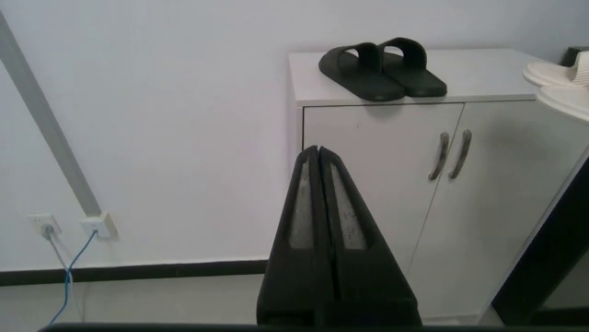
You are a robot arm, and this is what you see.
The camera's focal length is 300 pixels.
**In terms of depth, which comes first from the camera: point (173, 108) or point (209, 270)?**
Point (173, 108)

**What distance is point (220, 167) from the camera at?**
31.8 inches

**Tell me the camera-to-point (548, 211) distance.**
23.2 inches

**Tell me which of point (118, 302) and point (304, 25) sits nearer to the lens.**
Point (304, 25)

